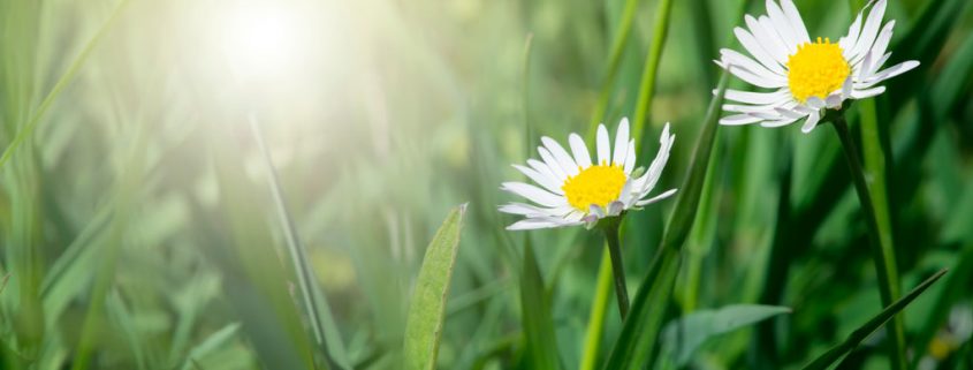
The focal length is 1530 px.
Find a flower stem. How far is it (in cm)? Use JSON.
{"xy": [617, 266], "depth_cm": 18.7}
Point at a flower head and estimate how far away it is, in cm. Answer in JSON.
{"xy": [585, 181], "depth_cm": 18.8}
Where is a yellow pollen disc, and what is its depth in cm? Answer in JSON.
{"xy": [594, 187], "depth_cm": 18.6}
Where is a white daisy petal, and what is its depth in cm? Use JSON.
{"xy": [534, 210], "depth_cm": 18.1}
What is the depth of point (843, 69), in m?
0.186
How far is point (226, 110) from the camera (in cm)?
19.9
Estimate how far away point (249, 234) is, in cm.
18.9
